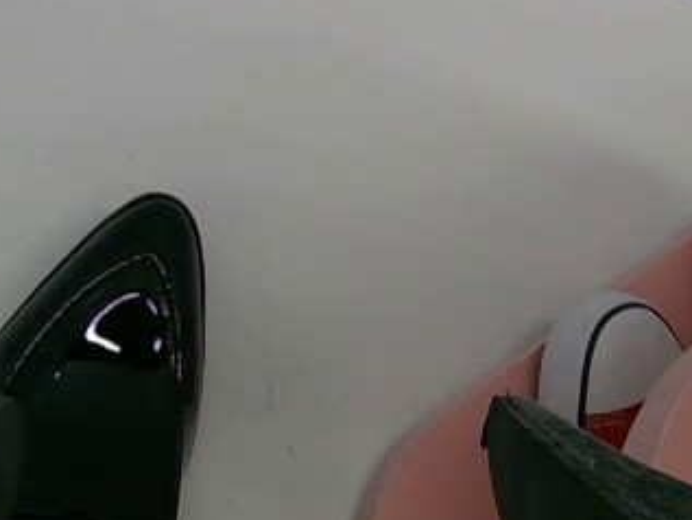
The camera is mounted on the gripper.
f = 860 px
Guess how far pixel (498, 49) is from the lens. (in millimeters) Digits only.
503
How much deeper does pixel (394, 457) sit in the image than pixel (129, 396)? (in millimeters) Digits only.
104
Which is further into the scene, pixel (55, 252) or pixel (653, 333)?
pixel (653, 333)
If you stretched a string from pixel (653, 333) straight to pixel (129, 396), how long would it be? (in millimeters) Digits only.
275
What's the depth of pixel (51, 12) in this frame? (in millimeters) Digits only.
396
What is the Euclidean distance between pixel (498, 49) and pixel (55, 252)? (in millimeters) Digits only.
279
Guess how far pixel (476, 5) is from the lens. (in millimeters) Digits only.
505
